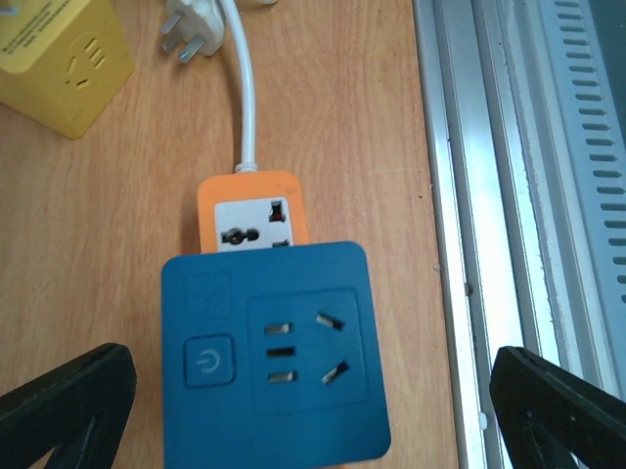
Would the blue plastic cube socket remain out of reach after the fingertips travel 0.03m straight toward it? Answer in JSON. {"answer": false}
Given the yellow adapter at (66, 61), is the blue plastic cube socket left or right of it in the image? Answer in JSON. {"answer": "right"}
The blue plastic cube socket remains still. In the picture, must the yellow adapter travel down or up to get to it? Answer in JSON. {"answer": "down"}
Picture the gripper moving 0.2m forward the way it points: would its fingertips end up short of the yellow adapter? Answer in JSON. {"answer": false}
